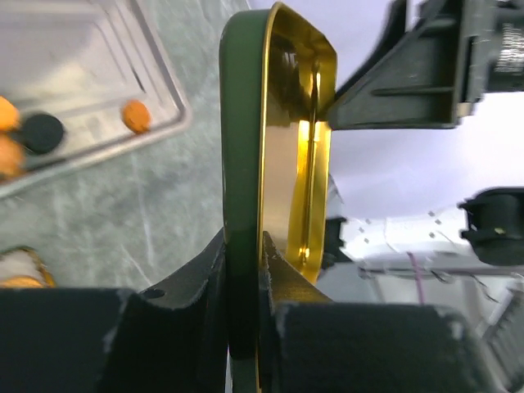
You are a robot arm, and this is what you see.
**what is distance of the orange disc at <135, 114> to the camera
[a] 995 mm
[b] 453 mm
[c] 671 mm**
[b]

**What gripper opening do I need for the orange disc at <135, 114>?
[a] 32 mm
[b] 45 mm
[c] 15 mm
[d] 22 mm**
[b]

